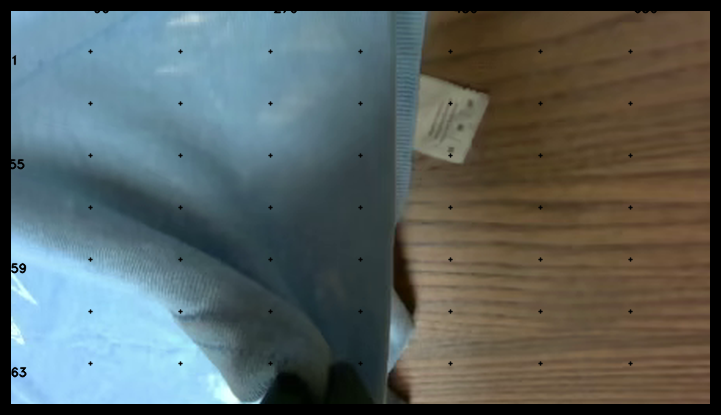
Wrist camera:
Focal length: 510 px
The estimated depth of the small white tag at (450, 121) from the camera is 0.176 m.
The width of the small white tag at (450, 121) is 0.021 m.
